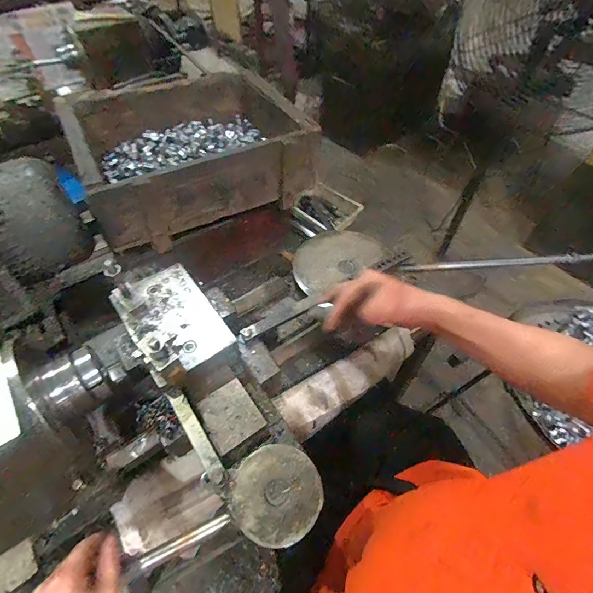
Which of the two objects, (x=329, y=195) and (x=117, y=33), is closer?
(x=329, y=195)

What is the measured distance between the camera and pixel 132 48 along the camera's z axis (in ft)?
3.645

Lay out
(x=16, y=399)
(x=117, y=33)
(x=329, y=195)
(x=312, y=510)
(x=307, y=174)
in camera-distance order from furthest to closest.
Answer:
1. (x=117, y=33)
2. (x=329, y=195)
3. (x=307, y=174)
4. (x=312, y=510)
5. (x=16, y=399)

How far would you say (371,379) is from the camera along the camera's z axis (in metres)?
0.669

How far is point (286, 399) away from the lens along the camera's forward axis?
605 millimetres

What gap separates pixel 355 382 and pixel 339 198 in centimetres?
49.4

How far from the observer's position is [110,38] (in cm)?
108.0

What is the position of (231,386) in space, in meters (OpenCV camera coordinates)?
(-0.088, 0.123, 0.487)

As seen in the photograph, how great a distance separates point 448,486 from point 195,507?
374 mm

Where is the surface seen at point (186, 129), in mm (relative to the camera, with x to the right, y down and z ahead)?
(-224, -341, 728)

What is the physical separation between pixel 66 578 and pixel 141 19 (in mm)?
1334

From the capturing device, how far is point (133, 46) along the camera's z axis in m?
1.110

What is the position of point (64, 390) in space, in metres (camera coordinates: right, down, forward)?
(-0.254, 0.103, 0.391)

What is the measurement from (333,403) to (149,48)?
3.965 feet

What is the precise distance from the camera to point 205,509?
550 mm

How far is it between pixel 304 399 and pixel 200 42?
4.197 feet

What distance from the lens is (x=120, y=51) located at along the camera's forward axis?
1.109 metres

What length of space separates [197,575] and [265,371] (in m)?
0.913

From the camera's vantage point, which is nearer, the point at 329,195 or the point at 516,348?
the point at 516,348

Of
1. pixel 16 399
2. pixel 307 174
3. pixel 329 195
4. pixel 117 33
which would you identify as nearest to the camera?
pixel 16 399

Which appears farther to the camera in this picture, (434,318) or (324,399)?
(324,399)

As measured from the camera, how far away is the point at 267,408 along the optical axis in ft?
1.584

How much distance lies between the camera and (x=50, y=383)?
1.259 feet
